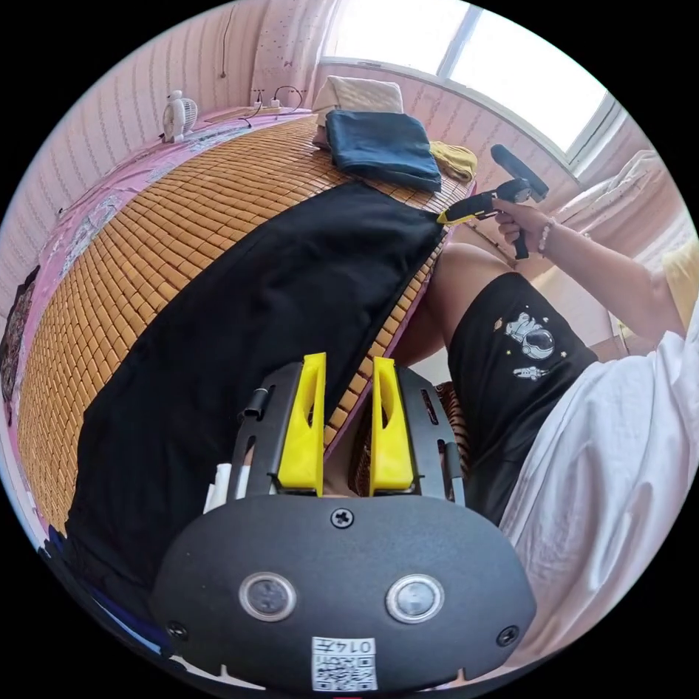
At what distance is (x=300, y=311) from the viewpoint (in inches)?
10.61

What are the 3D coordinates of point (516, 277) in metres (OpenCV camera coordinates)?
(0.278, -0.122, 0.270)

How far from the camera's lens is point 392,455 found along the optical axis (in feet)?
0.22

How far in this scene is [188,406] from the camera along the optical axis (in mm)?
210

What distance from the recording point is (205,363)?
0.23 m

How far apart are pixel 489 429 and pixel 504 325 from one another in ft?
0.47

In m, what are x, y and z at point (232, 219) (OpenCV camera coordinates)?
(-0.227, -0.254, 0.322)

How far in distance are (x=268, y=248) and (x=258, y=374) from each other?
201 mm

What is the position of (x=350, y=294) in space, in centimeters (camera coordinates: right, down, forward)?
(0.1, -7.8, 29.1)

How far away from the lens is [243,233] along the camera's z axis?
0.31 m

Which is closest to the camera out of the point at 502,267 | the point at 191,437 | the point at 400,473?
the point at 400,473

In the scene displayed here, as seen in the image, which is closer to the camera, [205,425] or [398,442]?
[398,442]

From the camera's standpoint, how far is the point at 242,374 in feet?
0.77

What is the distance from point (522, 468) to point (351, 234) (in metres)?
0.41

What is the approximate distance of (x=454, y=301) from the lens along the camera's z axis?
335 mm

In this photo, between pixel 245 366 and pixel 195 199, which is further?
pixel 195 199

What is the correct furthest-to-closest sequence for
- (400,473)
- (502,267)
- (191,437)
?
(502,267) > (191,437) > (400,473)

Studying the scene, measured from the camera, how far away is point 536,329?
0.21m

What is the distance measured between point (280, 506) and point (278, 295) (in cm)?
26.6

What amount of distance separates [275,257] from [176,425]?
27.3 centimetres

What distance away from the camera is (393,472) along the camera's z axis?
61 millimetres

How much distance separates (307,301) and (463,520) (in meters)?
0.28

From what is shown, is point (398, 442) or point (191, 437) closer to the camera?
point (398, 442)
